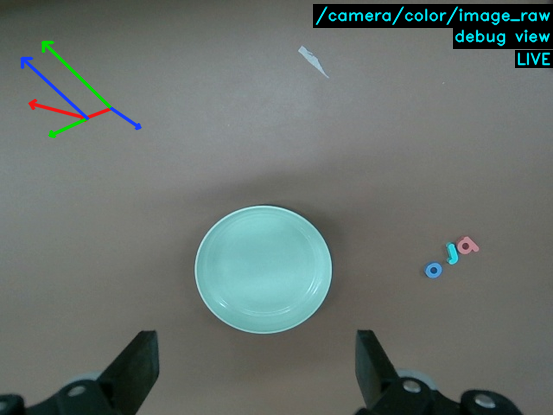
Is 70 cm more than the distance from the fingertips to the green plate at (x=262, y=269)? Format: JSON {"estimate": true}
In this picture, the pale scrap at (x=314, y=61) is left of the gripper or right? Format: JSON {"estimate": "right"}
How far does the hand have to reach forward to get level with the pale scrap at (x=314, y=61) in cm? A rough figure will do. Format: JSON {"estimate_cm": 31}
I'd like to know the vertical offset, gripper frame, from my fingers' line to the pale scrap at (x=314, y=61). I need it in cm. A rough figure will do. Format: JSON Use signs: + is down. {"down_cm": -24}
